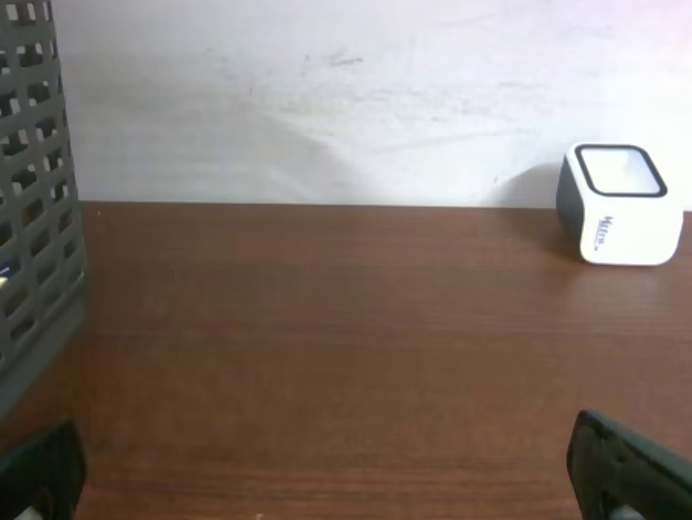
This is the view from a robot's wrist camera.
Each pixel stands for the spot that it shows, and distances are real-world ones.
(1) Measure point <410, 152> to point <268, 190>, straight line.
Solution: roughly 0.189m
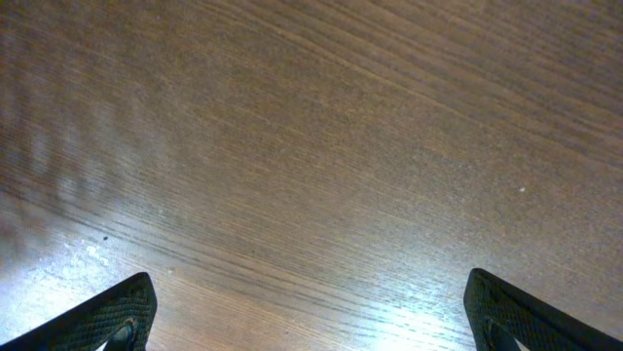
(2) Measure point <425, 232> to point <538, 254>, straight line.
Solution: roughly 0.073m
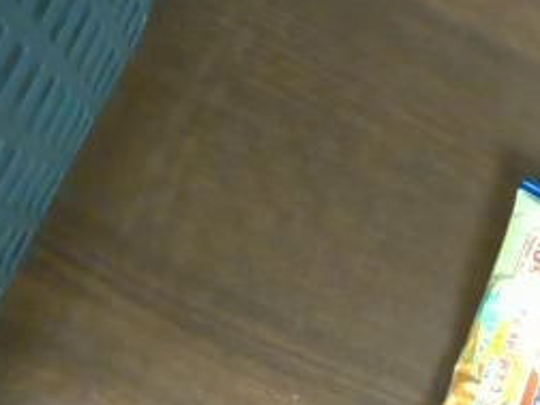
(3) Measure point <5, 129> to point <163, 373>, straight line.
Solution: roughly 0.197m
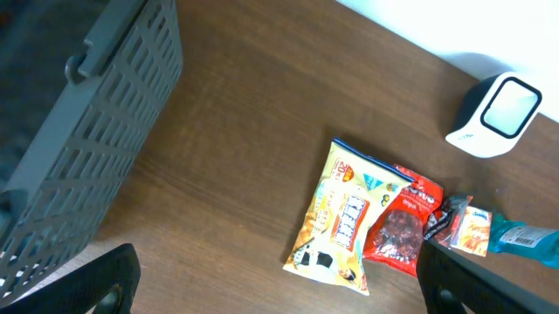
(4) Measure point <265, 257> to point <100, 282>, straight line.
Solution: roughly 0.396m
